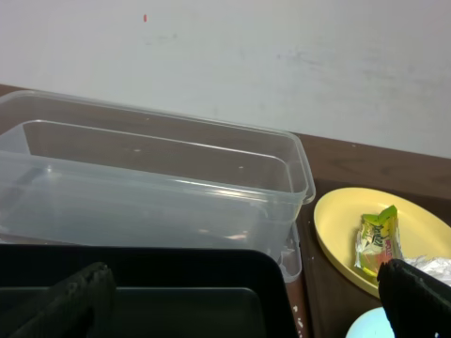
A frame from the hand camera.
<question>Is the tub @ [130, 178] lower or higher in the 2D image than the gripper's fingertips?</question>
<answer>Higher.</answer>
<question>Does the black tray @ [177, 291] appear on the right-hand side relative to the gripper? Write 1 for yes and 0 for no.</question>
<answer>0</answer>
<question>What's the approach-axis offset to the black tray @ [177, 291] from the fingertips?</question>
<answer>~12.3 cm.</answer>
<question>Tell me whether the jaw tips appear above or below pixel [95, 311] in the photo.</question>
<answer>Above.</answer>
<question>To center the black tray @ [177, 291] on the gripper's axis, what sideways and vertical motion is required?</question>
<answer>5.9 cm left, 14.3 cm down.</answer>
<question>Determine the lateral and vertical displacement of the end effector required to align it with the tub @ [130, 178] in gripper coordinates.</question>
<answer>9.0 cm left, 4.0 cm down.</answer>
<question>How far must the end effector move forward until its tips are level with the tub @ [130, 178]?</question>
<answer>~14.2 cm.</answer>
